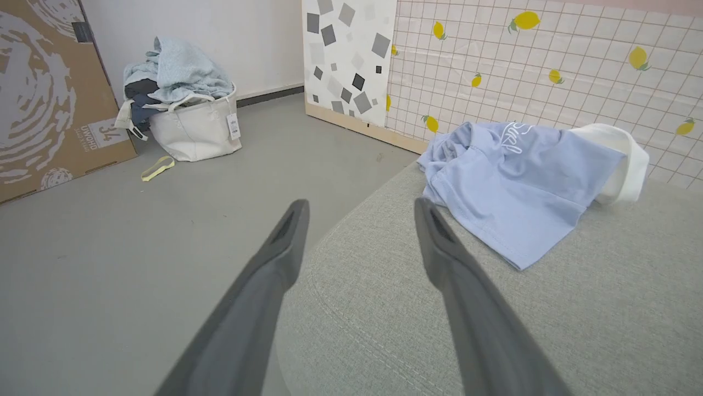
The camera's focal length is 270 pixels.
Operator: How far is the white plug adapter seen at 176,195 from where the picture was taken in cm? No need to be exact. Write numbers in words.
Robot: not in the image
